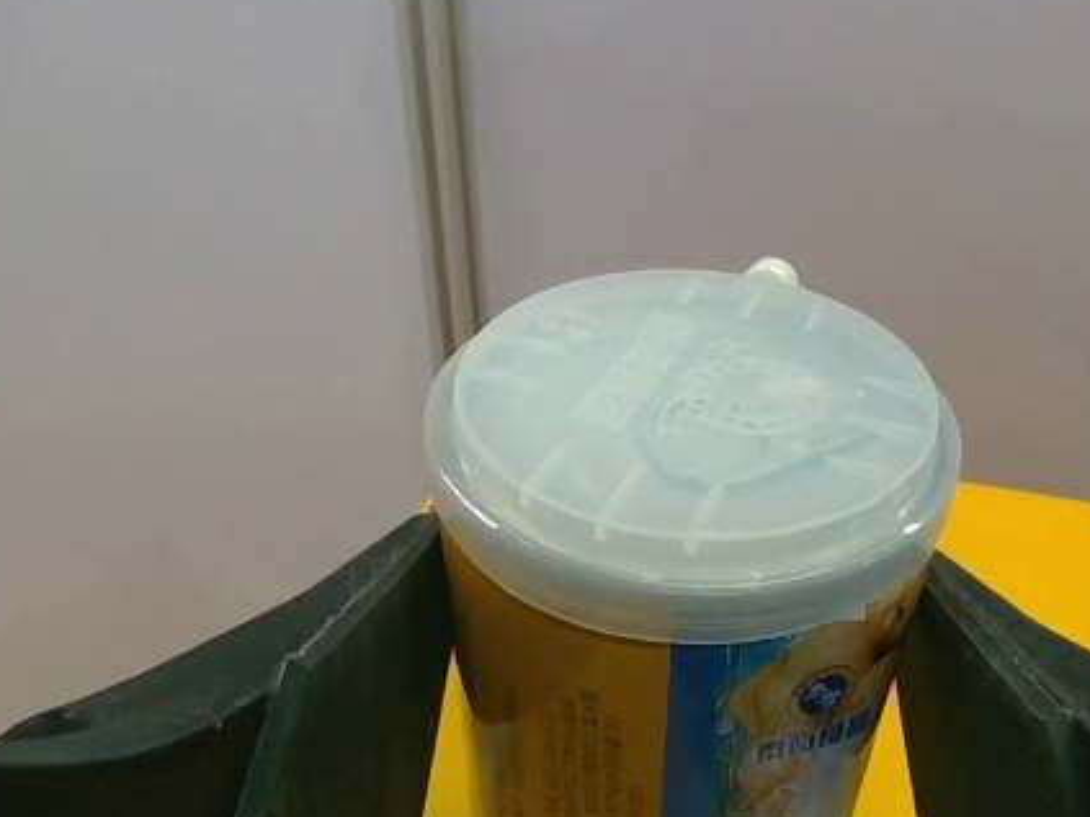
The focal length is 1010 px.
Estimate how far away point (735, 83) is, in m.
0.556
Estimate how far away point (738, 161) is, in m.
0.578
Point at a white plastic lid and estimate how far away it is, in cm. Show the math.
Pixel: (709, 457)
Edges: (440, 479), (956, 433)
Size in the image = sqrt((956 - 440)**2 + (479 - 433)**2) = 518 px
Actual size ~ 6.0 cm
Distance from the camera = focal length * actual size / size in the image = 1010 * 6.0 / 518 = 11.7 cm
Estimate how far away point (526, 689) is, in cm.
11.6
